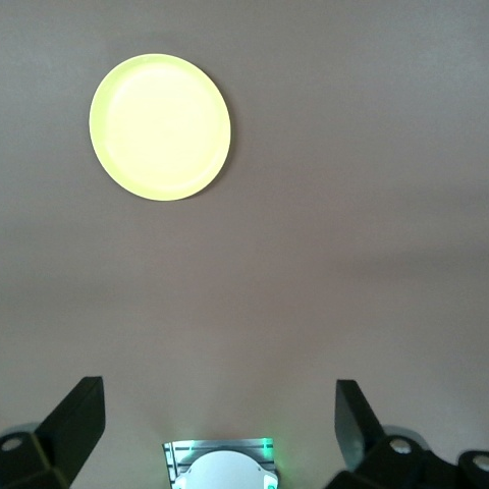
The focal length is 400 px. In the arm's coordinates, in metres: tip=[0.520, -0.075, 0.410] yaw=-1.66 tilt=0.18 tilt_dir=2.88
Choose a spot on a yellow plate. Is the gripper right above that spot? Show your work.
Yellow plate: pixel (160, 131)
Spot straight below the gripper: (248, 202)
Offset right in the picture ≈ -0.117 m
Offset up in the picture ≈ 0.098 m
Picture right, in the arm's axes = (cos(yaw), sin(yaw)) = (cos(-1.66), sin(-1.66)) = (-0.089, -0.996)
Picture up, in the arm's axes = (-sin(yaw), cos(yaw)) = (0.996, -0.089)
Move = offset right × picture right + offset up × picture up = -0.117 × (-0.089, -0.996) + 0.098 × (0.996, -0.089) = (0.108, 0.108) m
Target = tip + move = (0.520, -0.075) + (0.108, 0.108) = (0.628, 0.033) m
Distance to move = √(0.108² + 0.108²) = 0.153 m
Lined up (within 0.02 m)? 0.153 ≥ 0.02, so no
